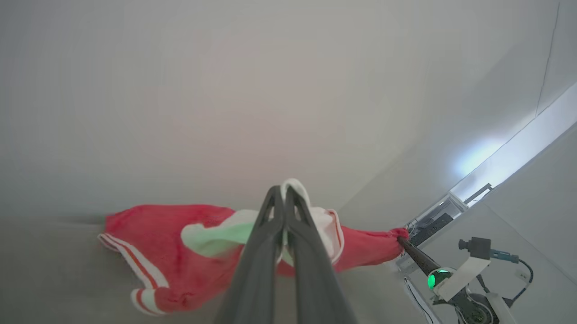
Which would the camera see as farther away: pixel (237, 130) or pixel (127, 114)?
Pixel (237, 130) is more distant.
At what distance from the camera does pixel (175, 159) appear?
Pixel (175, 159) sits about 35.8 cm away.
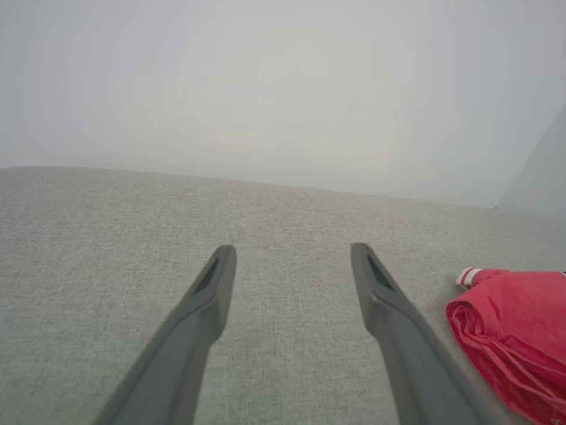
Which would the camera see as farther away: pixel (168, 238) or pixel (341, 129)?
Pixel (341, 129) is more distant.
At what distance from the camera does pixel (336, 366) appear?
Pixel (336, 366) sits about 18.6 cm away.
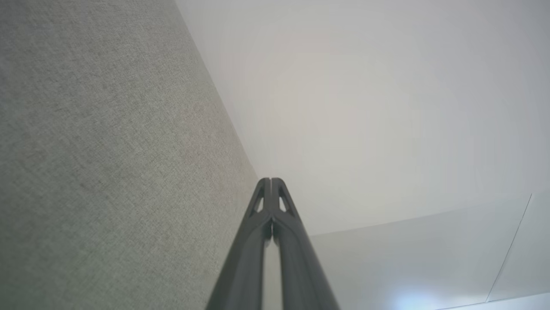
Which would the camera see as farther away: pixel (320, 161) or pixel (181, 272)?
Pixel (320, 161) is more distant.
At what distance from the camera does pixel (181, 273) appear?
Pixel (181, 273) sits about 18.9 cm away.
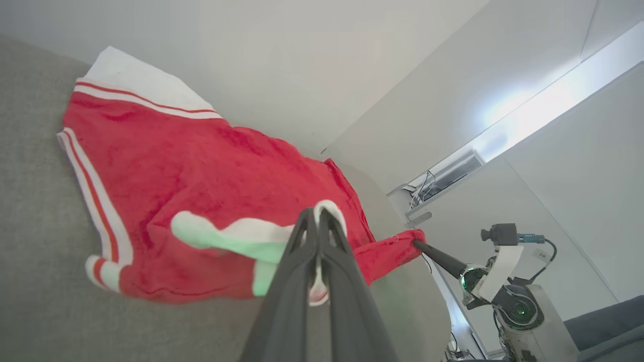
Which would the camera see as farther away: pixel (228, 137) or pixel (185, 345)?
Pixel (228, 137) is more distant.
At what distance from the camera does pixel (203, 29) appear?
Pixel (203, 29) sits about 42.3 cm away.
